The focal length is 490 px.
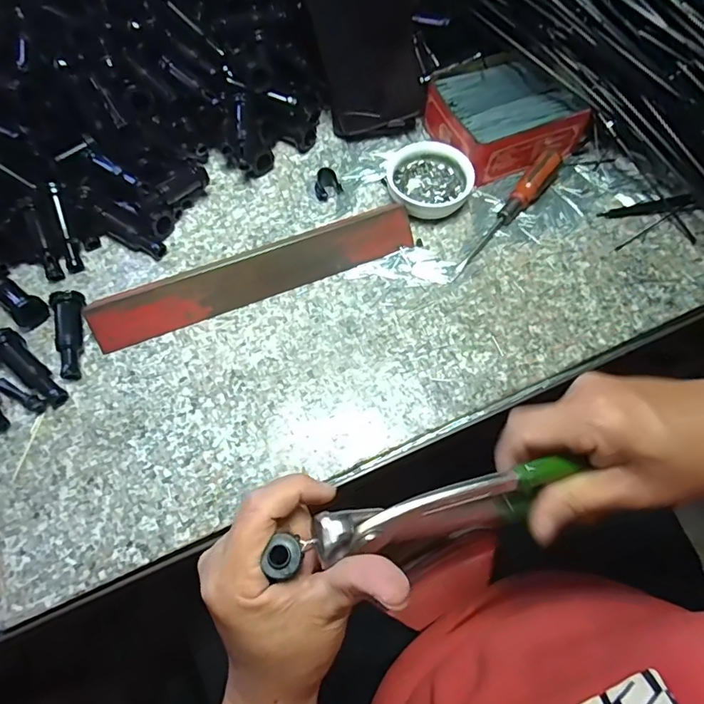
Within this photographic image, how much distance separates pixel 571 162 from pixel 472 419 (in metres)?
0.280

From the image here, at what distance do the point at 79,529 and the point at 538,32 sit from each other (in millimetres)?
536

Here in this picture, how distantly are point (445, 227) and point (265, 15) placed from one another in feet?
0.842

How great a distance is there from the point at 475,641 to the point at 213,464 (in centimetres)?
21.3

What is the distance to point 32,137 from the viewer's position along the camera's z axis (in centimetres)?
41.3

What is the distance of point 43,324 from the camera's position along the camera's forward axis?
386 mm

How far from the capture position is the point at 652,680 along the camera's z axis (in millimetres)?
215

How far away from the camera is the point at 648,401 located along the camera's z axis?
9.17 inches

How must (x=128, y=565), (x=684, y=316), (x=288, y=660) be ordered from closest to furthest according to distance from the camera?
(x=288, y=660) → (x=128, y=565) → (x=684, y=316)

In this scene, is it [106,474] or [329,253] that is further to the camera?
[329,253]

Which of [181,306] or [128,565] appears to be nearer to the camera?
[128,565]

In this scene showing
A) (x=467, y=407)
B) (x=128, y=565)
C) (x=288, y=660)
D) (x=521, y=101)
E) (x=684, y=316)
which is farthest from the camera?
(x=521, y=101)

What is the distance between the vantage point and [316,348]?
37.5 cm

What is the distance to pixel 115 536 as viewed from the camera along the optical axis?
316mm

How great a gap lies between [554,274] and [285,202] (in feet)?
0.794

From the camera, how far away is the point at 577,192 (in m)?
0.445

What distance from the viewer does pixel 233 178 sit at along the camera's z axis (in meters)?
0.454

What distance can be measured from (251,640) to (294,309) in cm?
23.8

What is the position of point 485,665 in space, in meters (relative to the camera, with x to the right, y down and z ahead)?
(0.081, 0.191, 0.297)

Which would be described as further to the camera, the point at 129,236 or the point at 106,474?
the point at 129,236

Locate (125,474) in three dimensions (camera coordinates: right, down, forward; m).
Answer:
(-0.154, 0.084, 0.333)

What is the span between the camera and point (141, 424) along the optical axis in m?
0.349

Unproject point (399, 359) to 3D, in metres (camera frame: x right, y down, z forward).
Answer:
(0.036, 0.006, 0.370)
